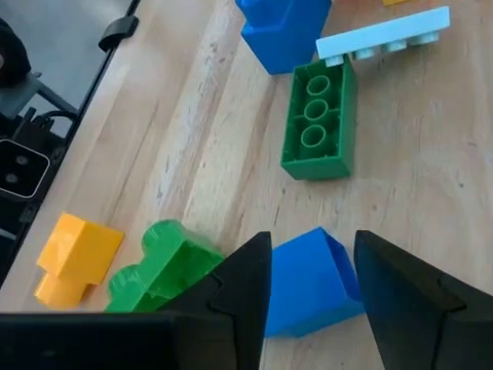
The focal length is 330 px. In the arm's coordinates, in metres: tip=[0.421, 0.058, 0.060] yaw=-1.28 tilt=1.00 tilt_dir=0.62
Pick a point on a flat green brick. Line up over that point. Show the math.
Flat green brick: at (316, 117)
Where the gripper would land: (334, 264)
Error right in the picture ≈ -0.006 m
Error up in the picture ≈ 0.085 m
Picture right, in the arm's axes = (cos(yaw), sin(yaw)) = (cos(-1.28), sin(-1.28)) = (0.287, -0.958)
Picture up, in the arm's axes = (-sin(yaw), cos(yaw)) = (0.958, 0.287)
Move = error right × picture right + error up × picture up = -0.006 × (0.287, -0.958) + 0.085 × (0.958, 0.287) = (0.080, 0.030) m
Target = tip + move = (0.421, 0.058) + (0.080, 0.030) = (0.501, 0.088) m
Distance to move = √(0.080² + 0.030²) = 0.085 m
Already lined up (within 0.02 m)? 0.085 ≥ 0.02, so no
